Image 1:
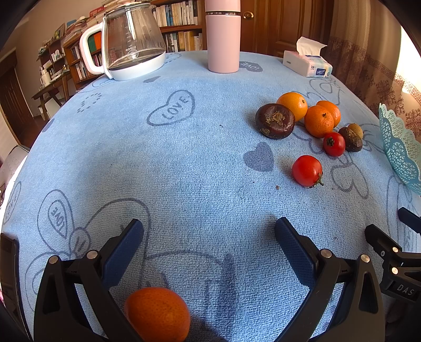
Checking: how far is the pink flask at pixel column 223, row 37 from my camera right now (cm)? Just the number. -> 21.1
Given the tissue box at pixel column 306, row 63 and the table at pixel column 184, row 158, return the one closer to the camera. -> table
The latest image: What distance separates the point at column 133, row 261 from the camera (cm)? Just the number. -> 9.2
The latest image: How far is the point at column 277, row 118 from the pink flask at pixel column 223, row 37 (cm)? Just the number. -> 20.1
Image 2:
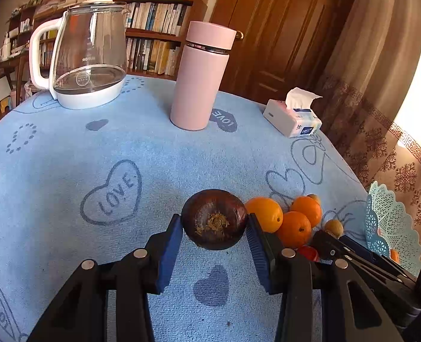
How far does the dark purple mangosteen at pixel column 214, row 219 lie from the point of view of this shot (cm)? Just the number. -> 11.0
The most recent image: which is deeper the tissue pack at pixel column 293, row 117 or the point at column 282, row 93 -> point at column 282, row 93
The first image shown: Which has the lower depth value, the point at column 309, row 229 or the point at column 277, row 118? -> point at column 309, row 229
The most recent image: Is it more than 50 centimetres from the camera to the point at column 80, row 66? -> no
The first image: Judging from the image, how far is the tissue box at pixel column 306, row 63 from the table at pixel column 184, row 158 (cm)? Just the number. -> 37.8
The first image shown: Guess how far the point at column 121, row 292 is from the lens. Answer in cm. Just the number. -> 7.6
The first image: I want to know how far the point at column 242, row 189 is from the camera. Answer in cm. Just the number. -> 12.7
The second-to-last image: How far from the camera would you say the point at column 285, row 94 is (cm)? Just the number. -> 15.8
